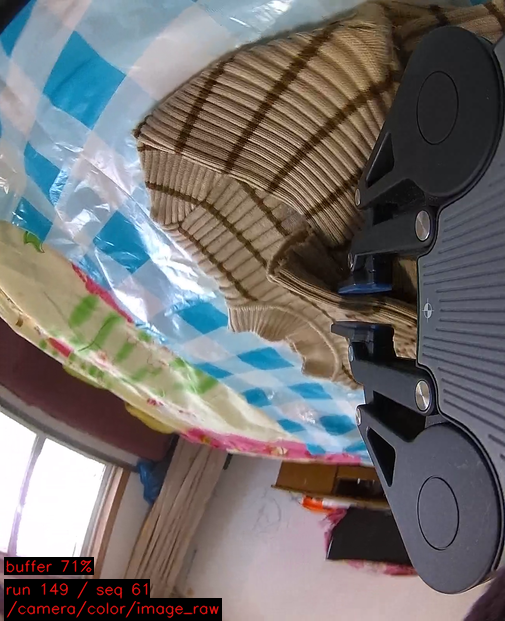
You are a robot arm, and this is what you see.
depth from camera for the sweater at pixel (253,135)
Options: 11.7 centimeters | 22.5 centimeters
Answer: 11.7 centimeters
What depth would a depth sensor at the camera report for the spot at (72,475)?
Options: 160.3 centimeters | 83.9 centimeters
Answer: 160.3 centimeters
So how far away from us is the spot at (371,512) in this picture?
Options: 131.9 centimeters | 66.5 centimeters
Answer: 131.9 centimeters
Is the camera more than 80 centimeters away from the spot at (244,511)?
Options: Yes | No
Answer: Yes
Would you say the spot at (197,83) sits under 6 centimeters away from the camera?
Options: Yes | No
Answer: No
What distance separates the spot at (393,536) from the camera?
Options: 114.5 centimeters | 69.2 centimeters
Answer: 114.5 centimeters
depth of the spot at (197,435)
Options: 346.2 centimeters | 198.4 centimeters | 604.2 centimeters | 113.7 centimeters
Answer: 113.7 centimeters
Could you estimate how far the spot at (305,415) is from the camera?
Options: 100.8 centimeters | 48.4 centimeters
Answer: 48.4 centimeters
